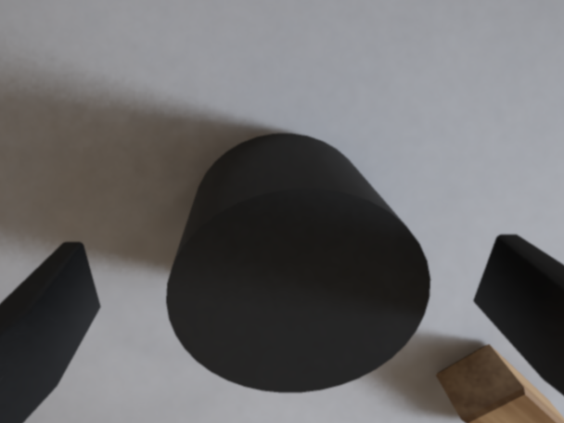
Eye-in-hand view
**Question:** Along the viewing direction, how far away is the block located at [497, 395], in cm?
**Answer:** 14.2 centimetres.

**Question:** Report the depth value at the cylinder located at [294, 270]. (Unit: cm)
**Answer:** 7.6 centimetres.

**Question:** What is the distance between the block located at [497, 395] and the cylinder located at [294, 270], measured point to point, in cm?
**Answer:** The distance is about 12.0 centimetres.

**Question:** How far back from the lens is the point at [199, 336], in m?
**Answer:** The depth is 0.082 metres.

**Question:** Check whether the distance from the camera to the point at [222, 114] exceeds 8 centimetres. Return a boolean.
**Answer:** true

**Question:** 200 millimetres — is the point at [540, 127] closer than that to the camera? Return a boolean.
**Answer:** true

